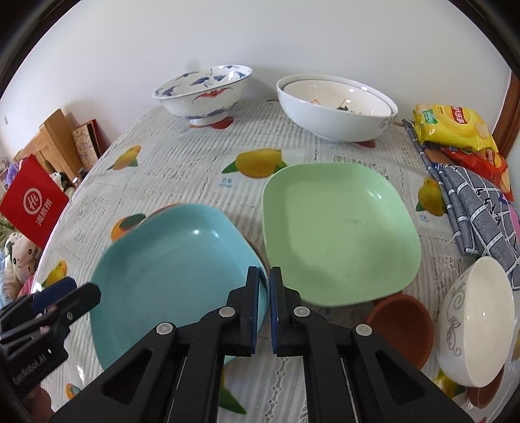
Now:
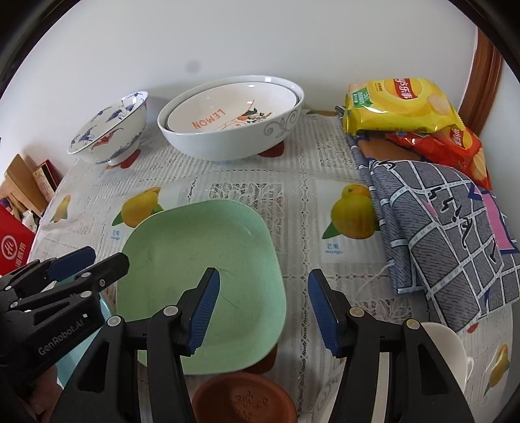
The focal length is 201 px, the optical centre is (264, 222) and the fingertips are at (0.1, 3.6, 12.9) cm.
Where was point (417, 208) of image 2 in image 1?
[474, 196]
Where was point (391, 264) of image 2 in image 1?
[457, 234]
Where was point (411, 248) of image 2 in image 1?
[473, 220]
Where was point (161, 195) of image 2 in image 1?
[283, 154]
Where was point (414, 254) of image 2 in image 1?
[475, 224]
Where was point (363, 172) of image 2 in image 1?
[432, 172]
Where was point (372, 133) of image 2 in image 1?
[432, 145]
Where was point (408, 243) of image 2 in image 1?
[470, 218]
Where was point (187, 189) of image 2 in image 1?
[311, 154]
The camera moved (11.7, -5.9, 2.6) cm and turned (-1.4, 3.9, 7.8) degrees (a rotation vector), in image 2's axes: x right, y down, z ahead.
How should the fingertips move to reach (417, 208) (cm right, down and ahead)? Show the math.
Match in image 1: (474, 196)
Lens distortion: too large to triangulate
Estimated depth ≈ 13.2 cm
Right of the camera ≈ 12.8 cm
Down from the camera ≈ -1.2 cm
From the fingertips = (right, down, depth) - fingertips = (12.8, -1.2, 13.2) - (0.1, 3.6, 12.9) = (12.7, -4.8, 0.3) cm
Would closing now pinch that exact spot? no
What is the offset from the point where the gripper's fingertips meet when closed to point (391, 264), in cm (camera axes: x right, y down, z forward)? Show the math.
Match in image 1: (457, 234)
Lens distortion: too large to triangulate
Estimated depth ≈ 15.4 cm
Right of the camera ≈ 11.6 cm
Down from the camera ≈ 3.9 cm
From the fingertips = (right, down, depth) - fingertips = (11.6, 3.9, 15.4) - (0.1, 3.6, 12.9) = (11.5, 0.3, 2.5) cm
Would closing now pinch that exact spot? no
